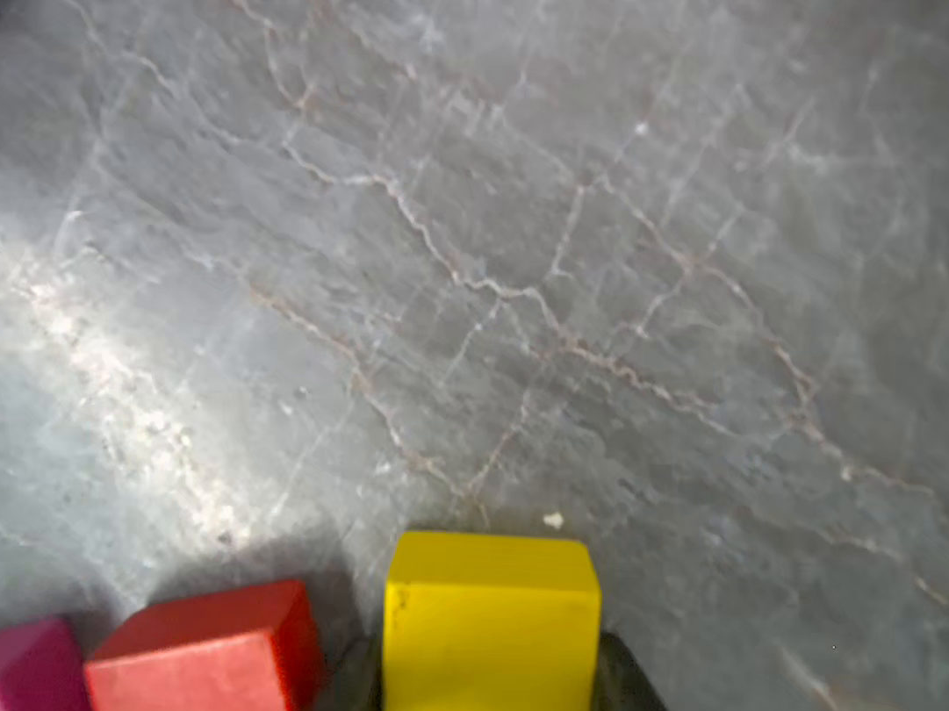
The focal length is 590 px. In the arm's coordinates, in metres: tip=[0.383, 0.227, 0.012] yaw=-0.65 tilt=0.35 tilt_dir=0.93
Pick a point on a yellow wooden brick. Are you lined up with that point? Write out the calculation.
Yellow wooden brick: pixel (489, 706)
Spot straight below the gripper: (488, 664)
Error right in the picture ≈ 0.001 m
Error up in the picture ≈ 0.002 m
Picture right, in the arm's axes = (cos(yaw), sin(yaw)) = (cos(-0.65), sin(-0.65)) = (0.796, -0.605)
Picture up, in the arm's axes = (-sin(yaw), cos(yaw)) = (0.605, 0.796)
Move = error right * picture right + error up * picture up = 0.001 * (0.796, -0.605) + 0.002 * (0.605, 0.796) = (0.002, 0.001) m
New position = tip + move = (0.383, 0.227) + (0.002, 0.001) = (0.385, 0.228) m
Length of the move = sqrt(0.002^2 + 0.001^2) = 0.002 m
Lined up (within 0.02 m)? 0.002 < 0.02, so yes
